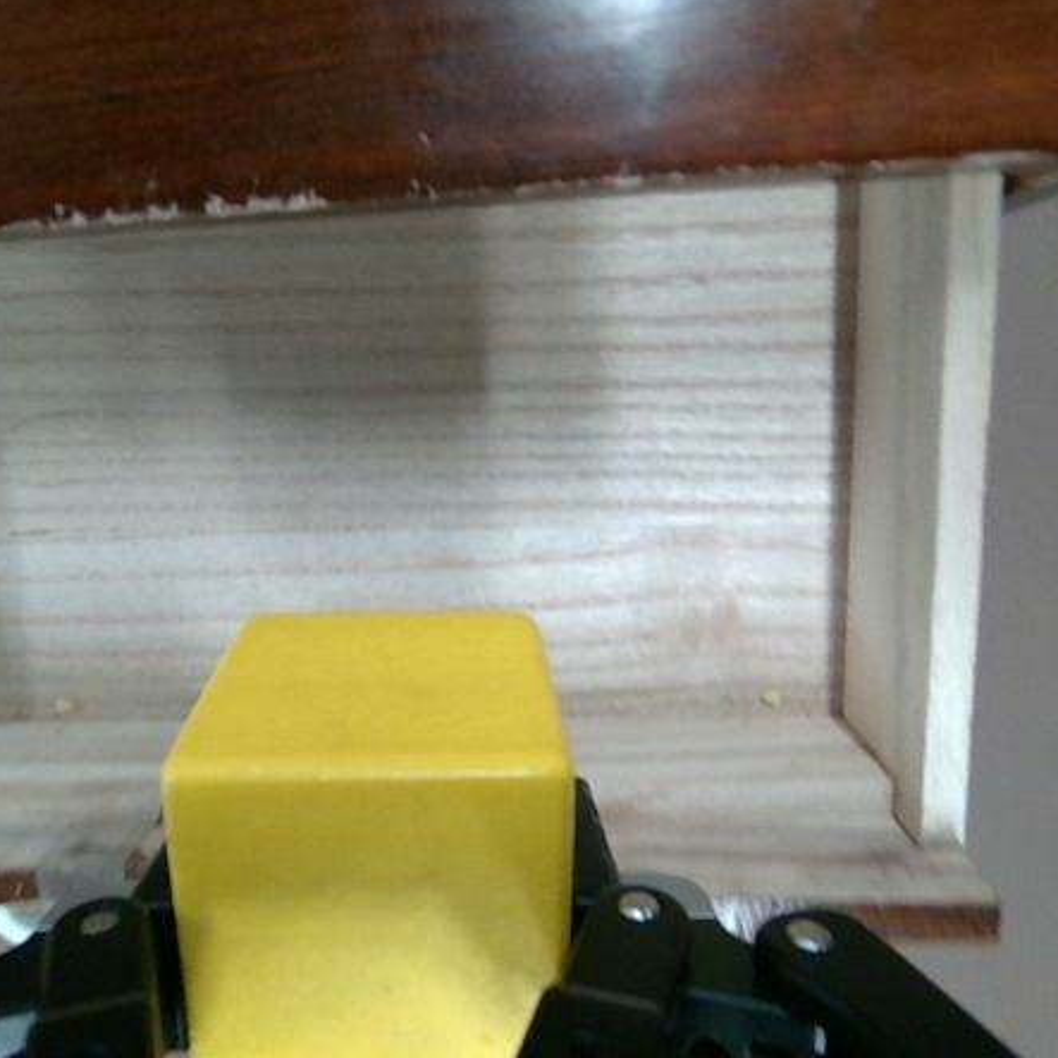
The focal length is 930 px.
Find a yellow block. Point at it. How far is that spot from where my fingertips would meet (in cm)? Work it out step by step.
Where the fingertips would meet: pixel (391, 825), depth ≈ 16.4 cm
Yellow block: pixel (368, 772), depth ≈ 11.2 cm
Ahead = object depth - fingertip depth = 11.2 - 16.4 = -5.2 cm
Right of the fingertips ≈ 0.1 cm
Down from the fingertips ≈ -2.5 cm
Total distance = √(ahead² + right² + down²) = √((-5.2)² + 0.1² + (-2.5)²) = 5.8 cm
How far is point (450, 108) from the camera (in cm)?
15.4
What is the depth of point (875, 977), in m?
0.099
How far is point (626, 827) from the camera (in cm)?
21.7
